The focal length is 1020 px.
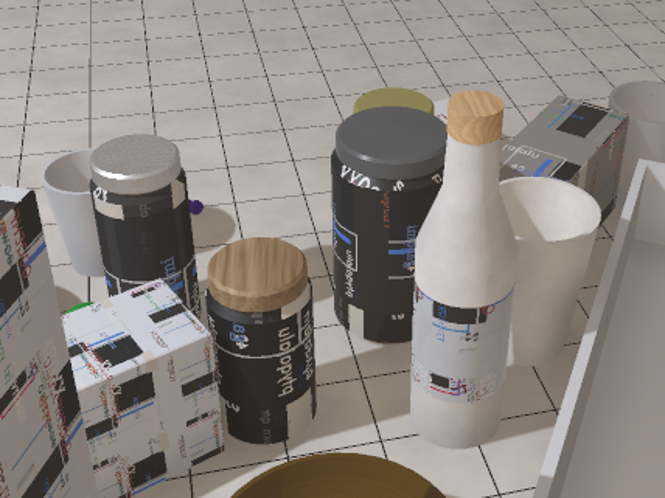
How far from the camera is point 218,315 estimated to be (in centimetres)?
59.9

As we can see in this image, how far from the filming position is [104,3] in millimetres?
1244

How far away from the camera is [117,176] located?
65.4 centimetres

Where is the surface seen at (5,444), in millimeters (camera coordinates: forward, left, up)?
(383, 116, -70)

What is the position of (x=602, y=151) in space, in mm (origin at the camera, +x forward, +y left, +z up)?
(775, -210, 76)

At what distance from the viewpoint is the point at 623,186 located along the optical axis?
33.71 inches

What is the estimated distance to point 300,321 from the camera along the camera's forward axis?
0.605 m

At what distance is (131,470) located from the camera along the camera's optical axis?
0.614 meters

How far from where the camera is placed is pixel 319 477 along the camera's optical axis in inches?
23.03

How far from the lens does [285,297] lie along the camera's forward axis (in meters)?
0.589

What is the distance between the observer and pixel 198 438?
24.89 inches
